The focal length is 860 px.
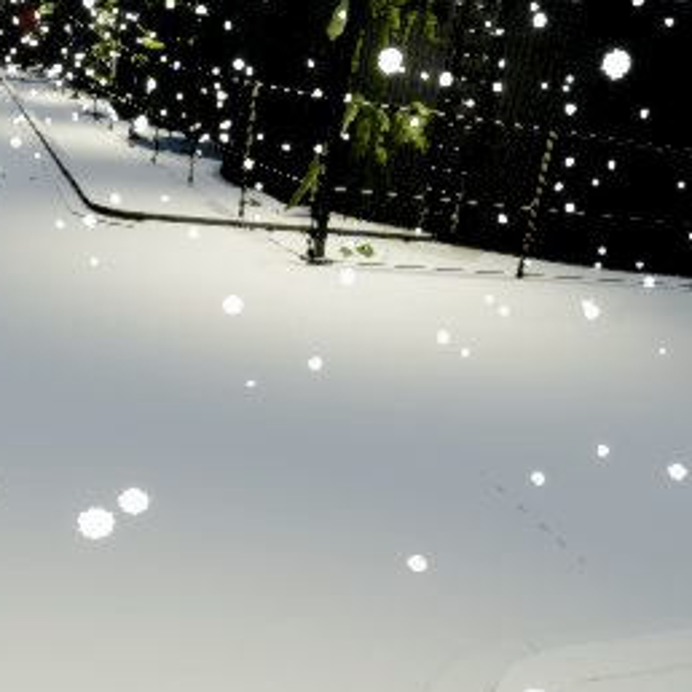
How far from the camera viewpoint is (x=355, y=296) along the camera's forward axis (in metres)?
15.6

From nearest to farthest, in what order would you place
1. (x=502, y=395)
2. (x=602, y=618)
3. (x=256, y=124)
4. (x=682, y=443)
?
(x=602, y=618) < (x=682, y=443) < (x=502, y=395) < (x=256, y=124)

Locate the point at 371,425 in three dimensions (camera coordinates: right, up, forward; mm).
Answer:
(275, -928, 9673)

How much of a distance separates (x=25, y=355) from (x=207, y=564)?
488 cm

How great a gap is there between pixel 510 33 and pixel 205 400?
47.2 feet

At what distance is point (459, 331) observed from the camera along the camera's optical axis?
14319 mm

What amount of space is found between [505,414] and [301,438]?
299cm

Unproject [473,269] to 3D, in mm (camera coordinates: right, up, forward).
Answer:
(2758, 1589, 19191)

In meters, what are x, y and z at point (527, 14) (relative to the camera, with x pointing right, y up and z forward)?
(4.04, 7.36, 20.36)

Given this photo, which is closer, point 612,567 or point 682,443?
point 612,567

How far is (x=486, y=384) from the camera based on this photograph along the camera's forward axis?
1177cm

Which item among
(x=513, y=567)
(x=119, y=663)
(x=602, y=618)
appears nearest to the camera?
(x=119, y=663)

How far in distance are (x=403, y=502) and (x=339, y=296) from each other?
7859 mm

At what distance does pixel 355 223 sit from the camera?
2189 cm

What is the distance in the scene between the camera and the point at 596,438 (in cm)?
1040

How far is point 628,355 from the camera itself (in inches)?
572

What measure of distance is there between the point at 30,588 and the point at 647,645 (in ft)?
13.9

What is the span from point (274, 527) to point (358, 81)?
17091mm

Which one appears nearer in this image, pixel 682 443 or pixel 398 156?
pixel 682 443

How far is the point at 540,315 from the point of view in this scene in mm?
16107

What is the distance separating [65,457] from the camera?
25.3 feet

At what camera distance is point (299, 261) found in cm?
1722
